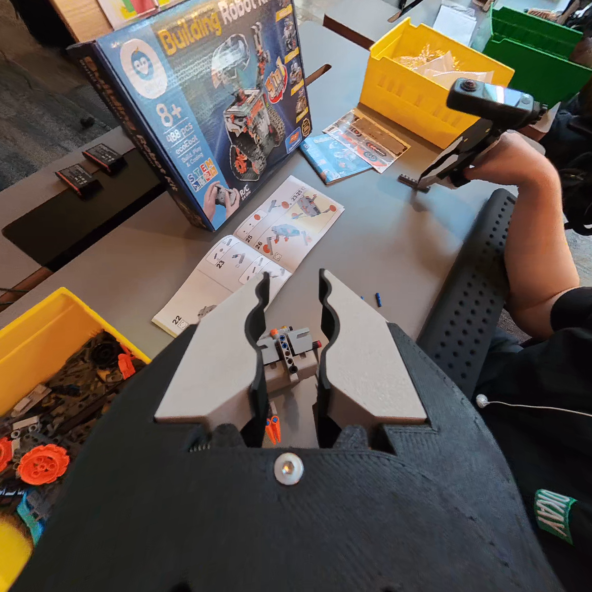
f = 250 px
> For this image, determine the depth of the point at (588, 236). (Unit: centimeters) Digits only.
157.9
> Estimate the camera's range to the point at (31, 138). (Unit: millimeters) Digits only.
1303
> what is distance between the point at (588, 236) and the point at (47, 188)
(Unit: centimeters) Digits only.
255.9
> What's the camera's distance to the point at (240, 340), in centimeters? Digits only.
8.7
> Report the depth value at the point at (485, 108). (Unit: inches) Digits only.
14.3
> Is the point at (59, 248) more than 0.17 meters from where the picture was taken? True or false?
True.
